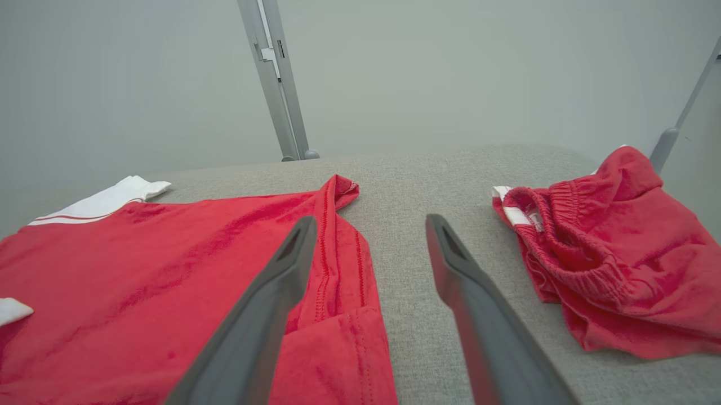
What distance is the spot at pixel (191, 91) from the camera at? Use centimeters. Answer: 64
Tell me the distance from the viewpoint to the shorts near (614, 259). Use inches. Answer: 6
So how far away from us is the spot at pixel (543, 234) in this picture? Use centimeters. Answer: 21
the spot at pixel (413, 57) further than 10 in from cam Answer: Yes
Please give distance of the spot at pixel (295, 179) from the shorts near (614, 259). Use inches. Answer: 12
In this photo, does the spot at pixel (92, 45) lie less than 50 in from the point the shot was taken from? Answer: Yes
